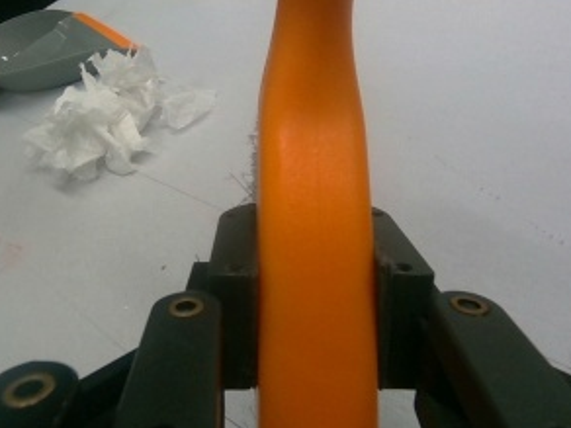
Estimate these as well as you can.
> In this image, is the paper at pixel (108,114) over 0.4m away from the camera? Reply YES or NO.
NO.
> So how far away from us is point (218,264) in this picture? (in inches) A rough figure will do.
3in.
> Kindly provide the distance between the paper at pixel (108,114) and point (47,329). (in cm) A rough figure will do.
15cm.
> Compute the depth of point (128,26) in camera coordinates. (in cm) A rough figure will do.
46cm.
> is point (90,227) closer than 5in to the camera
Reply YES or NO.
NO.
